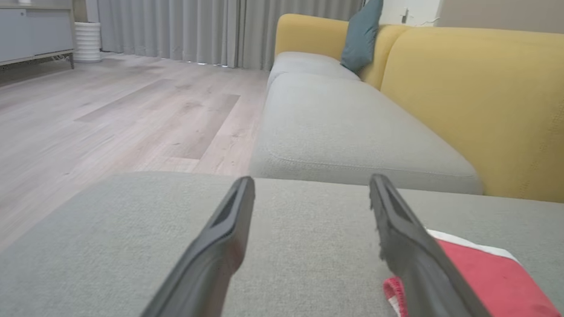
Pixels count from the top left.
Of the pair pixel 187,51 and pixel 63,37, the one farther out is pixel 187,51.
Between pixel 379,151 and pixel 456,31, the greater distance from the camera belongs to pixel 456,31.
Comparing how far pixel 525,222 and pixel 430,179 are from the camera, the farther is pixel 430,179.
The depth of pixel 283,253 is 31.7 centimetres.
The straight-line distance between pixel 456,31 and pixel 430,179 is 71.7 centimetres.
